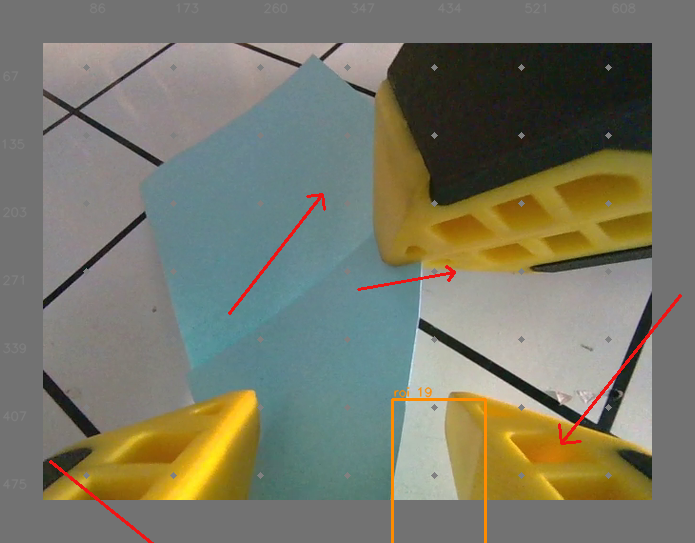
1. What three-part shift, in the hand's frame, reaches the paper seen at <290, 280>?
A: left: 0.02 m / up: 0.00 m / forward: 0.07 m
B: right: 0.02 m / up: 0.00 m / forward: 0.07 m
A: left: 0.02 m / up: 0.00 m / forward: 0.07 m
